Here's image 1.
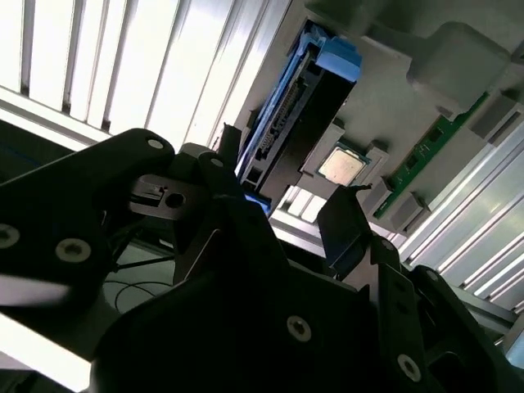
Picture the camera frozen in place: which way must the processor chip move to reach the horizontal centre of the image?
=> Left.
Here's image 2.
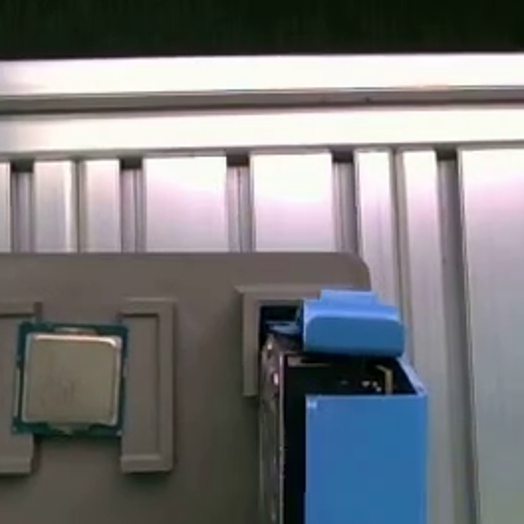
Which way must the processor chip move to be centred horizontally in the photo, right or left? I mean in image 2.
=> Right.
